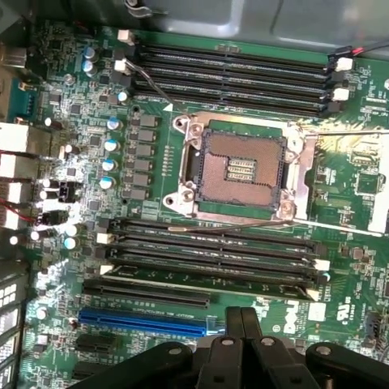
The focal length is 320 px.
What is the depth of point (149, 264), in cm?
22.9
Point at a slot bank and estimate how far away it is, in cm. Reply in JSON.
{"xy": [209, 242], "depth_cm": 22.8}
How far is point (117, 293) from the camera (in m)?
0.22
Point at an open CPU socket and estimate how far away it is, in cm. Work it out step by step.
Pixel: (236, 166)
Edges: (181, 162), (304, 178)
Size in pixels = √((304 - 181)² + (178 - 162)²) = 124 px
Actual size ≈ 8.5 cm
Distance = focal length · actual size / size in pixels = 320 · 8.5 / 124 = 21.9 cm
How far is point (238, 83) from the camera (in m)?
0.22
